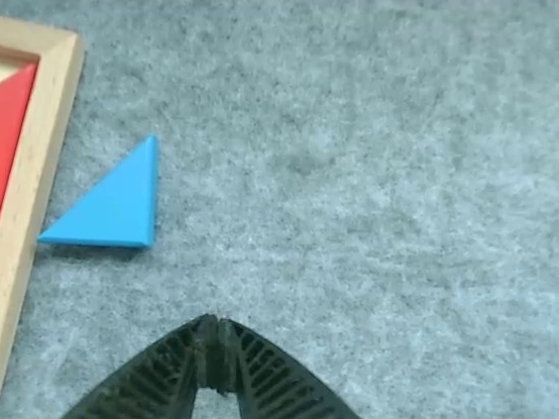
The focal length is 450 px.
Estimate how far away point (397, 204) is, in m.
0.146
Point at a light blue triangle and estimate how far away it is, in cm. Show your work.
Position in the image: (110, 207)
Opposite edges: (95, 186), (149, 245)
Apparent span = sqrt((149 - 95)**2 + (245 - 186)**2) = 80 px
Physical span ~ 2.5 cm
Depth = focal length * physical span / apparent span = 450 * 2.5 / 80 = 14.1 cm
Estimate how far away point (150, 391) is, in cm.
9.5
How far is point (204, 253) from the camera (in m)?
0.145
